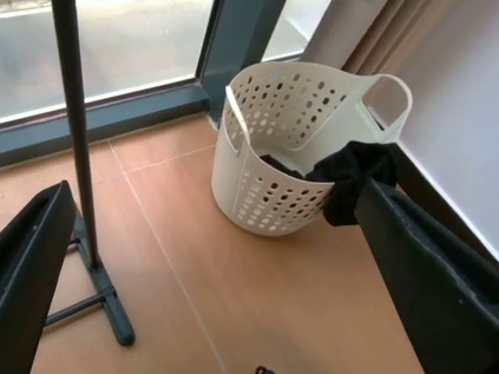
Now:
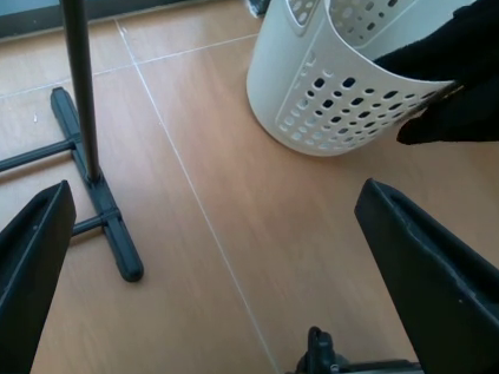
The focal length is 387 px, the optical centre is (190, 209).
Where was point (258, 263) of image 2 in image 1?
[227, 325]
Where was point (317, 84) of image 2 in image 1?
[255, 187]
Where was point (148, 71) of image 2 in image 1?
[134, 177]
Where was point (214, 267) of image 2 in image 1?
[191, 330]
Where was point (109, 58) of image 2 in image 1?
[104, 169]
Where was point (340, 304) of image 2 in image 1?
[295, 355]
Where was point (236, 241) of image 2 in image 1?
[208, 308]
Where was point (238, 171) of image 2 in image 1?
[208, 252]
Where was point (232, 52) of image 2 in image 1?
[200, 158]
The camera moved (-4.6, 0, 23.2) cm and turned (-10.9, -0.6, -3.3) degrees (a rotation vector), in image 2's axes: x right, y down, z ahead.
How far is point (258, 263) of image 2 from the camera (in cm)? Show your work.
Same point in image 1: (227, 325)
Lens distortion: small
Without the rotation = (227, 325) rotated by (10.9, 0.6, 3.3) degrees = (225, 250)
Shift in x = 225 - 258 = -33 px
Pixels from centre = 225 - 190 = 35 px
Depth = (focal length · move right - pixels from centre · move ahead) / shift = (387 · (-4.6) - 35 · 23.2) / (-33) = (-1780.2 - 812) / (-33) = -2592.2 / (-33) = 78.6 cm
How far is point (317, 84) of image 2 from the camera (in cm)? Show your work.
Same point in image 1: (255, 187)
Lens distortion: small
Without the rotation = (255, 187) rotated by (10.9, 0.6, 3.3) degrees = (264, 115)
Shift in x = 264 - 317 = -53 px
Pixels from centre = 264 - 190 = 74 px
Depth = (focal length · move right - pixels from centre · move ahead) / shift = (387 · (-4.6) - 74 · 23.2) / (-53) = (-1780.2 - 1716.8) / (-53) = -3497 / (-53) = 66.0 cm
